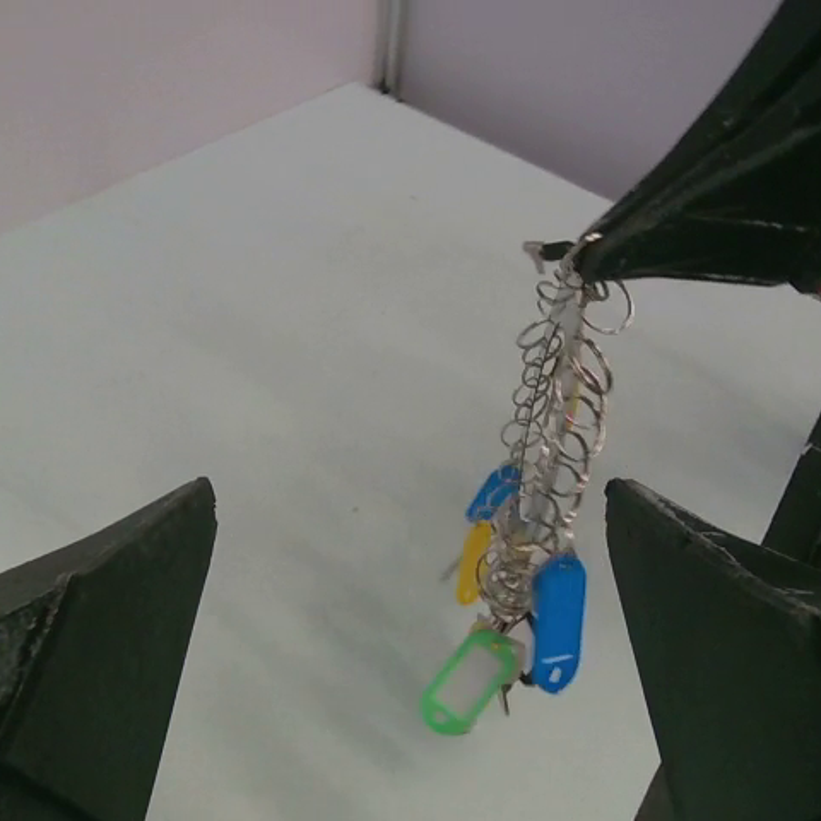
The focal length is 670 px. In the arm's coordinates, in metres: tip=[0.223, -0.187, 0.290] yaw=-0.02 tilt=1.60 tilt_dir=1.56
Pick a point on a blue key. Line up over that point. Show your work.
Blue key: at (563, 577)
Going straight down, the gripper lands at: (361, 789)
Offset right in the picture ~ 0.075 m
Offset up in the picture ~ 0.046 m
Picture right, in the arm's axes = (cos(yaw), sin(yaw)) = (cos(-0.02), sin(-0.02)) = (1.000, -0.020)
Picture up, in the arm's axes = (-sin(yaw), cos(yaw)) = (0.020, 1.000)
Move = offset right * picture right + offset up * picture up = 0.075 * (1.000, -0.020) + 0.046 * (0.020, 1.000) = (0.076, 0.044) m
Target = tip + move = (0.223, -0.187) + (0.076, 0.044) = (0.299, -0.143) m
Distance to move = sqrt(0.076**2 + 0.044**2) = 0.088 m
Already lined up (within 0.02 m)? 0.088 >= 0.02, so no
